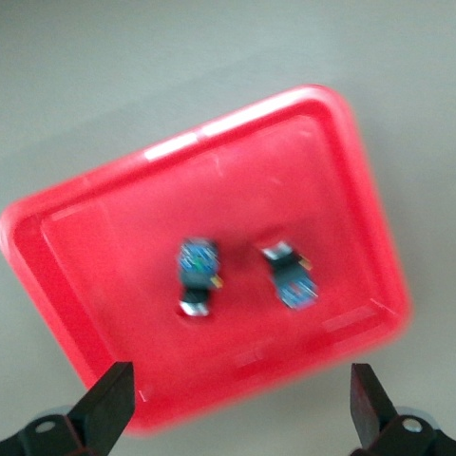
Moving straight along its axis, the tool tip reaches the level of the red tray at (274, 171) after 212 mm.
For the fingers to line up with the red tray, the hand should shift 17 mm right.
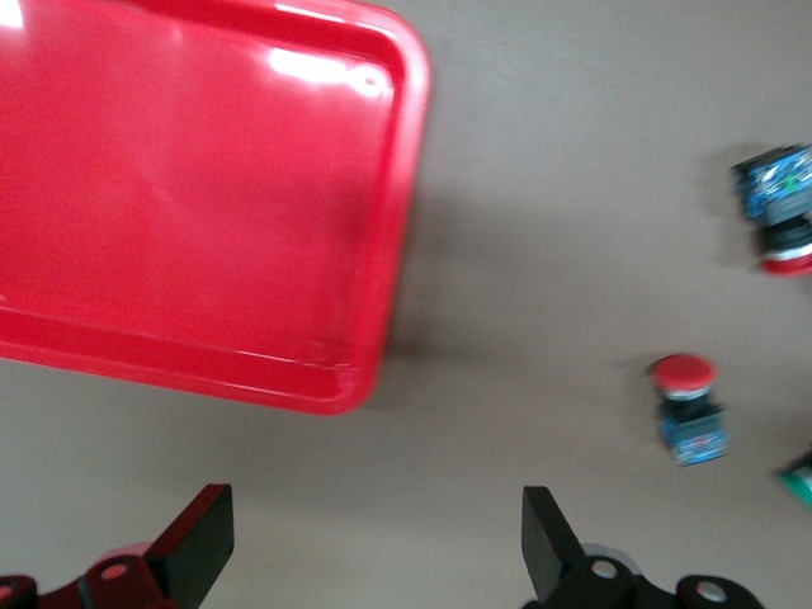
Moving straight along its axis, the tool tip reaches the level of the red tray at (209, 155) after 178 mm.
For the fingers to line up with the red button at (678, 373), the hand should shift 210 mm right.
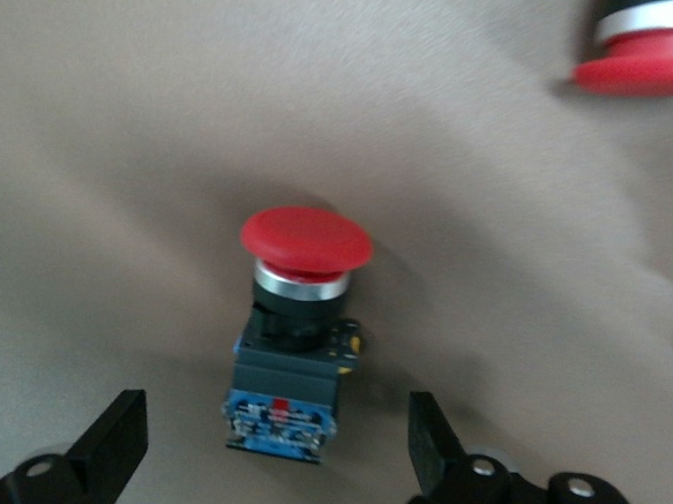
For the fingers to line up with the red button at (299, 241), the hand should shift 8 mm right.
